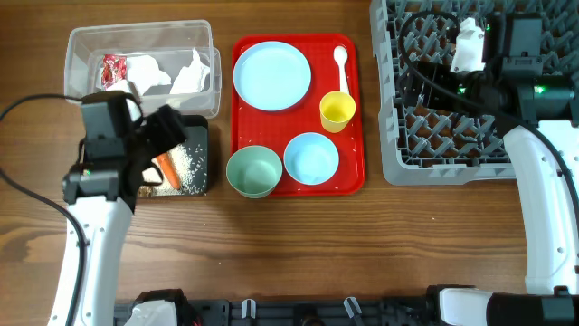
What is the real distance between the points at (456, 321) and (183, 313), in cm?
44.0
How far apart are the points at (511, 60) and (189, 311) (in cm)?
63.1
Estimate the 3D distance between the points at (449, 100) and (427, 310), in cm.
35.5
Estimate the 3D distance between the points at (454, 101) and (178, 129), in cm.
43.2
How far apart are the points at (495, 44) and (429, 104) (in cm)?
12.5
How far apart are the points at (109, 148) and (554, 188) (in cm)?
52.5
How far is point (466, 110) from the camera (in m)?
0.59
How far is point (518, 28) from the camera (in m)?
0.49
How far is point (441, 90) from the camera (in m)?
0.61
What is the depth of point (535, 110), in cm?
44.1
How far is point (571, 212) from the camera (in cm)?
41.0
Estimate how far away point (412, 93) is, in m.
0.63
